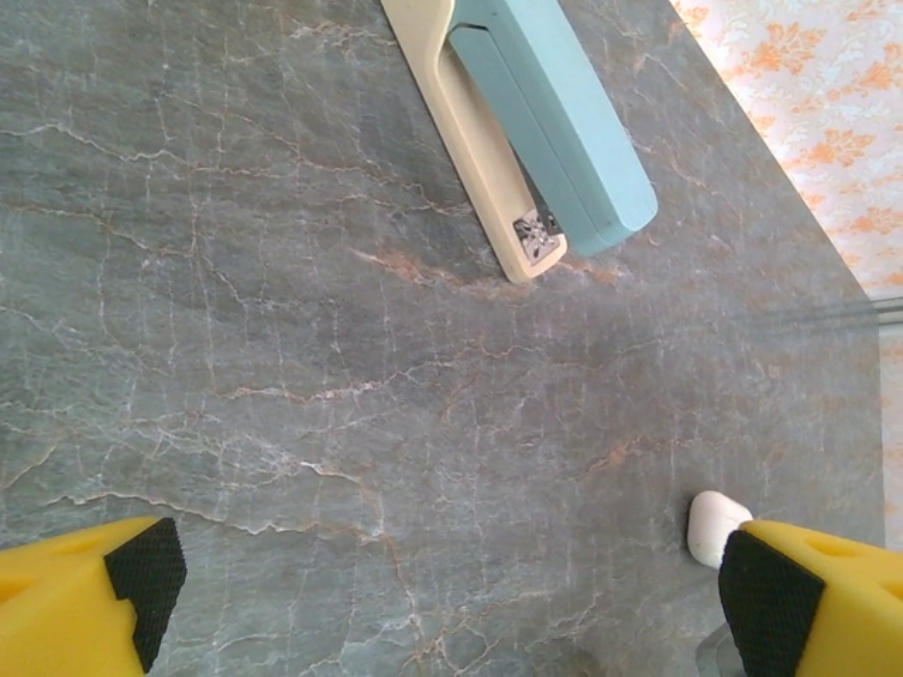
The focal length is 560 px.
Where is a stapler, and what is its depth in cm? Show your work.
Position in the image: (543, 155)
Endpoints: (446, 146), (596, 78)
Apparent span = sqrt((596 - 446)^2 + (146 - 78)^2) = 165 px
True span: about 6.6 cm
Depth = focal length * true span / apparent span = 560 * 6.6 / 165 = 22.4 cm
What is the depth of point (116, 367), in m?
0.153
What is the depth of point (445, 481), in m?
0.224
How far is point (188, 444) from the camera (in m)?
0.163
